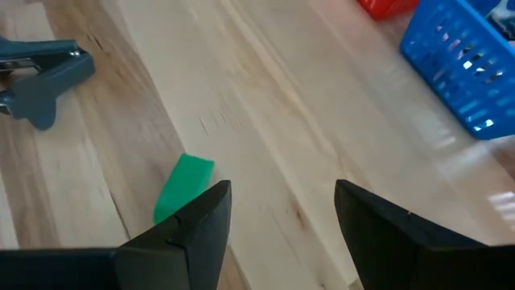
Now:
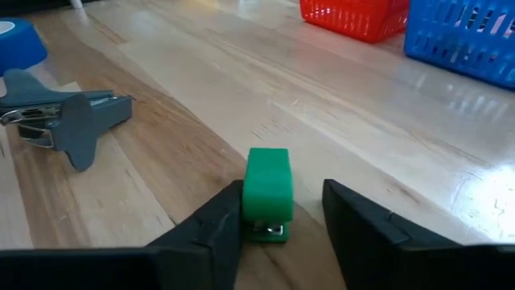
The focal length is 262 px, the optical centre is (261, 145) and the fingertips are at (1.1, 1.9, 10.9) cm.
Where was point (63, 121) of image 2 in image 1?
[18, 96]
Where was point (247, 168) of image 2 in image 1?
[170, 176]
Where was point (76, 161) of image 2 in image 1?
[37, 124]
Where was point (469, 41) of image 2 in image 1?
[453, 69]
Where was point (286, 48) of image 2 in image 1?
[277, 6]
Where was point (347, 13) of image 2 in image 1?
out of view
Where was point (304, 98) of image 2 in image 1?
[265, 88]
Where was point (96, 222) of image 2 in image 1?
[54, 183]
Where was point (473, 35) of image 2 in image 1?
[458, 66]
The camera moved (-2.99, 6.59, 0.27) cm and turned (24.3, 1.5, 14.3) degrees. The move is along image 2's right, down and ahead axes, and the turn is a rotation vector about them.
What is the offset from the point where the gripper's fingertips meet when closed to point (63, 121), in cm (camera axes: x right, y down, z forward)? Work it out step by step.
Match in image 1: (18, 96)
Lens distortion: small
Without the rotation = (18, 96) rotated by (-24.3, -1.5, -14.3) degrees = (-2, 277)
Parallax in y = 277 - 121 = 156 px
Pixels from centre = 277 - 145 = 132 px
Depth = (focal length * move down - pixels from centre * move ahead) / parallax = (262 * 6.59 - 132 * 0.27) / 156 = (1726.58 - 35.64) / 156 = 1690.94 / 156 = 10.8 cm
Right of the camera = (x - centre x) * depth / focal length = (63 - 261) * 10.8 / 262 = -8.2 cm
Down from the camera = (y - centre y) * depth / focal length = (121 - 145) * 10.8 / 262 = -1.0 cm
Offset = (right, down, depth) - fingertips = (-8.2, -1.0, 10.8) - (1.1, 1.9, 10.9) = (-9.3, -2.9, -0.1) cm
Would closing now pinch that exact spot? no
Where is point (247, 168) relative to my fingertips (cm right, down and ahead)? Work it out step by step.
Match in image 1: (170, 176)
Lens distortion: small
Without the rotation = (170, 176) rotated by (-24.3, -1.5, -14.3) degrees = (173, 332)
Parallax in y = 332 - 168 = 164 px
Pixels from centre = 332 - 145 = 187 px
Depth = (focal length * move down - pixels from centre * move ahead) / parallax = (262 * 6.59 - 187 * 0.27) / 164 = (1726.58 - 50.49) / 164 = 1676.09 / 164 = 10.2 cm
Right of the camera = (x - centre x) * depth / focal length = (247 - 261) * 10.2 / 262 = -0.5 cm
Down from the camera = (y - centre y) * depth / focal length = (168 - 145) * 10.2 / 262 = 0.9 cm
Offset = (right, down, depth) - fingertips = (-0.5, 0.9, 10.2) - (1.1, 1.9, 10.9) = (-1.6, -1.0, -0.7) cm
Would closing now pinch that exact spot? maybe
